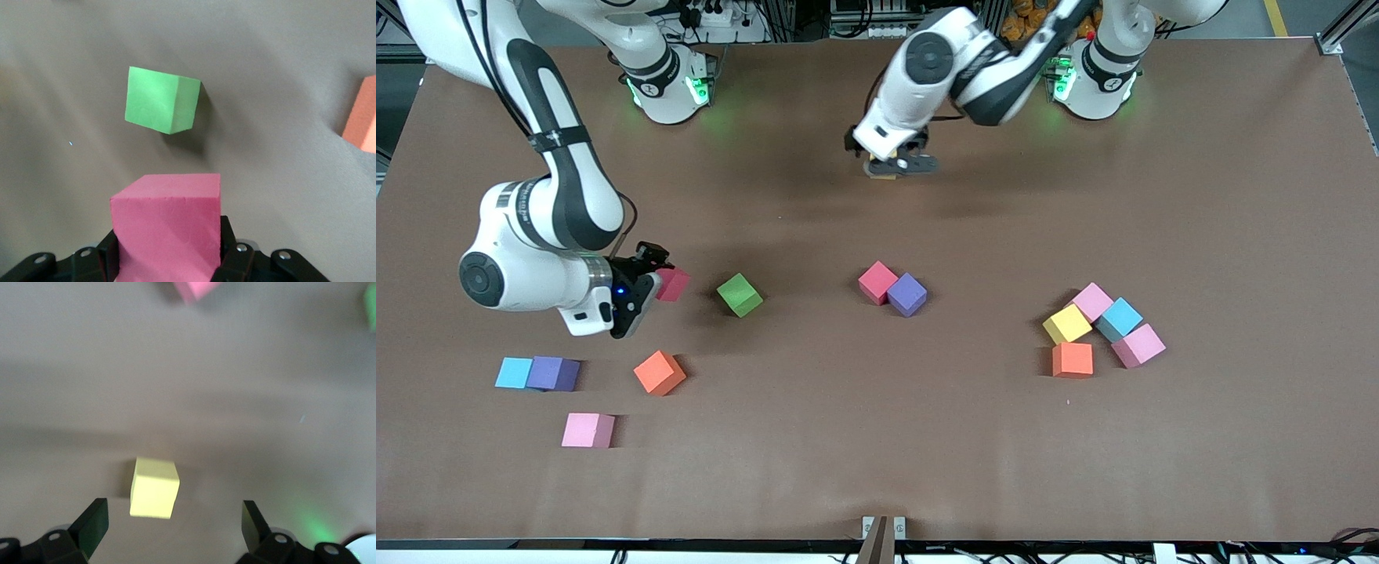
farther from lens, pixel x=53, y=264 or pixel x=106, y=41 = pixel x=106, y=41
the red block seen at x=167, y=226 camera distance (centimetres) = 11.9
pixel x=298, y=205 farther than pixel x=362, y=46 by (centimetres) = 4.5
